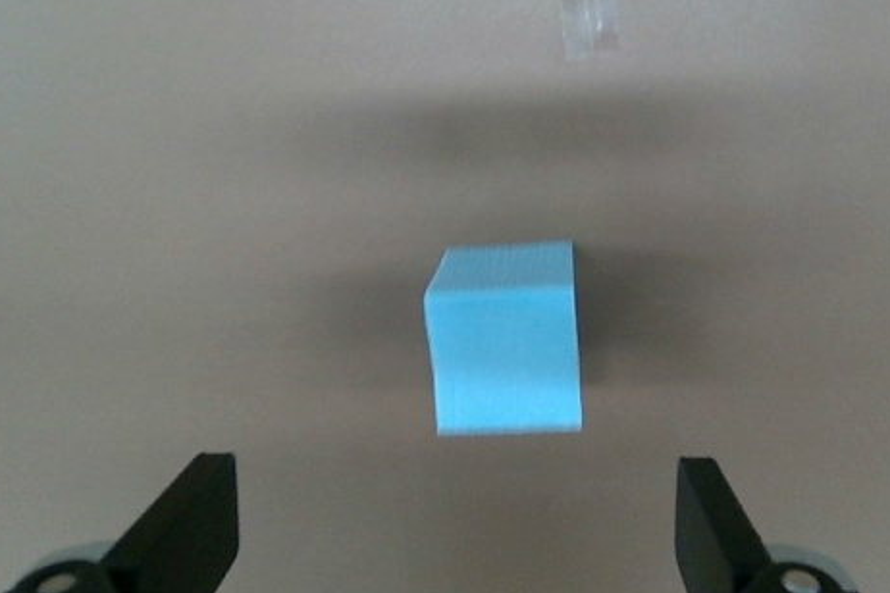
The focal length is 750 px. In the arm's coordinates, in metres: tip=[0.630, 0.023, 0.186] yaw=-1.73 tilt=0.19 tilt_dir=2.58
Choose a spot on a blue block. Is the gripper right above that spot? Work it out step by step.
Blue block: at (497, 301)
Spot straight below the gripper: (514, 217)
Error right in the image: about -0.003 m
Error up in the image: about -0.016 m
Image right, in the arm's axes = (cos(yaw), sin(yaw)) = (cos(-1.73), sin(-1.73)) = (-0.159, -0.987)
Image up, in the arm's axes = (-sin(yaw), cos(yaw)) = (0.987, -0.159)
Move = error right * image right + error up * image up = -0.003 * (-0.159, -0.987) + (-0.016) * (0.987, -0.159) = (-0.015, 0.006) m
Goal = tip + move = (0.630, 0.023) + (-0.015, 0.006) = (0.615, 0.029) m
Length of the move = sqrt((-0.015)^2 + 0.006^2) = 0.016 m
Lined up (within 0.02 m)? 0.016 < 0.02, so yes
